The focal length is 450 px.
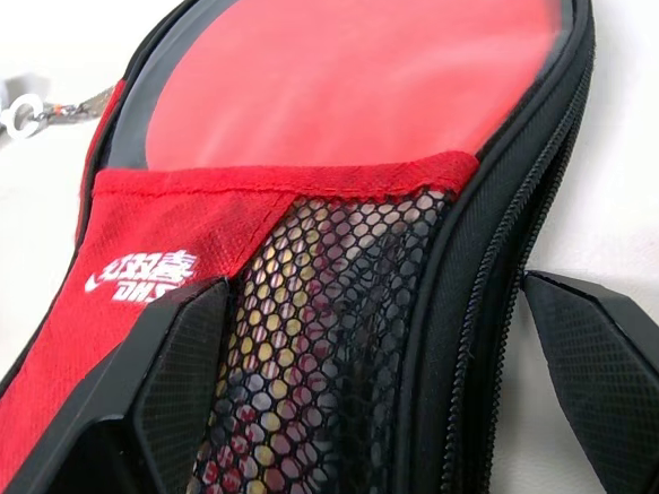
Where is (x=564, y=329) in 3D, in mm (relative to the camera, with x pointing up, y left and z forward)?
(-16, -45, 84)

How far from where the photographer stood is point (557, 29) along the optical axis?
0.114 metres

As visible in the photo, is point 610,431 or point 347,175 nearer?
point 610,431

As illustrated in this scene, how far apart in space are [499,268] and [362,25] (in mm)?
93

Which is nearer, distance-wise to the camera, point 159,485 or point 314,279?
point 159,485

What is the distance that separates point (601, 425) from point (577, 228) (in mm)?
50

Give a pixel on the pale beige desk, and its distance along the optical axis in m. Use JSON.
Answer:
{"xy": [644, 173], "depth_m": 0.109}

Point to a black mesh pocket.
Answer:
(328, 354)

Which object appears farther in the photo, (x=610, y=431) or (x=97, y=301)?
(x=97, y=301)

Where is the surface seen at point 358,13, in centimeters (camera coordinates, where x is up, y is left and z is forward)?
(7.6, -1.0, 14.6)

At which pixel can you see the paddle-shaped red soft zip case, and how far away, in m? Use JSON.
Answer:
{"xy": [349, 106], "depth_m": 0.128}

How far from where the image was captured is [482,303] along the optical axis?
0.091 m

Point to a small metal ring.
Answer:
(24, 114)

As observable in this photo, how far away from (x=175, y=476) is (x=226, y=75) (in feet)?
0.450

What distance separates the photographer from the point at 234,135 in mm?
145

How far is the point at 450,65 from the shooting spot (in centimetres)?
11.9

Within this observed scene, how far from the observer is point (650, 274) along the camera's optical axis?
0.326 feet

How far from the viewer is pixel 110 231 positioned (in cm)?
13.4

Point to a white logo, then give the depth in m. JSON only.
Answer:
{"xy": [147, 271], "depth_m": 0.117}

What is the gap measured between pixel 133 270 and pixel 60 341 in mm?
26

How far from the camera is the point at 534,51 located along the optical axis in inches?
4.37

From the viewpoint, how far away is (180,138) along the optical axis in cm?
15.3
